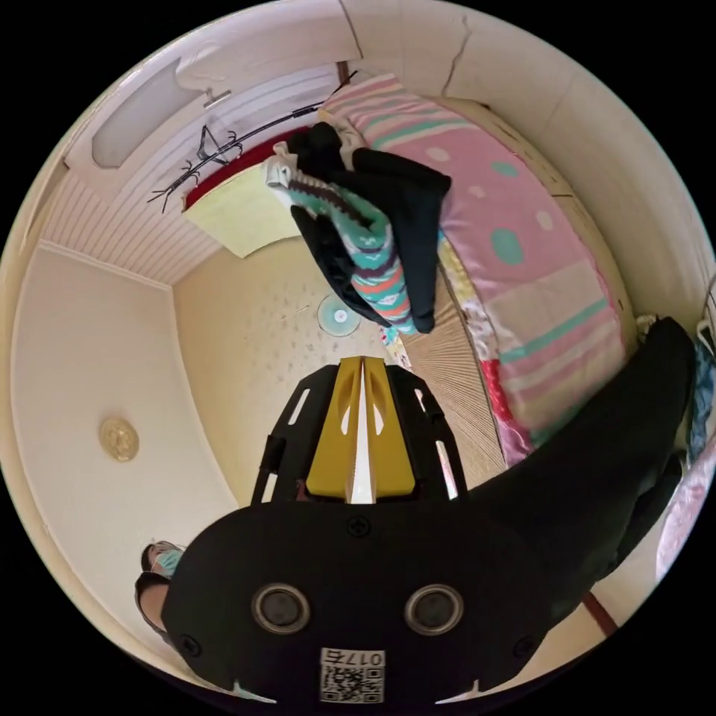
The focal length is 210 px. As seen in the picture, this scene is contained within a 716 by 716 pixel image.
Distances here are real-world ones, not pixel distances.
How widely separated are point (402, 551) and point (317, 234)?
1.034 feet

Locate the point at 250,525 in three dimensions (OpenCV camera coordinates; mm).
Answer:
(-29, 42, 43)

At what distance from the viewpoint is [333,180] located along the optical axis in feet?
0.73

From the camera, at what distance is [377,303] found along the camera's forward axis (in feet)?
1.06

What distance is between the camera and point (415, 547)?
0.04 metres

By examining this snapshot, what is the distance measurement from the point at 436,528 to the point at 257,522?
4.7 cm

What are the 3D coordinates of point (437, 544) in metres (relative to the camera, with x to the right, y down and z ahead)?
(0.020, 0.044, 0.040)

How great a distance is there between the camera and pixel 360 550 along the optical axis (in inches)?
1.58

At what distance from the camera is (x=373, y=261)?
0.24 metres

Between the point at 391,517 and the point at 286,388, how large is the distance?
1.58 meters

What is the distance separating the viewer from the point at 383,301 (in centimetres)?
32.0

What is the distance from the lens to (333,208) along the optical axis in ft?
0.73

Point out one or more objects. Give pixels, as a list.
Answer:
- pink dotted quilt (521,246)
- black sleeve (597,463)
- person (160,574)
- striped mat (451,372)

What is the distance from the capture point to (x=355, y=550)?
4.0cm
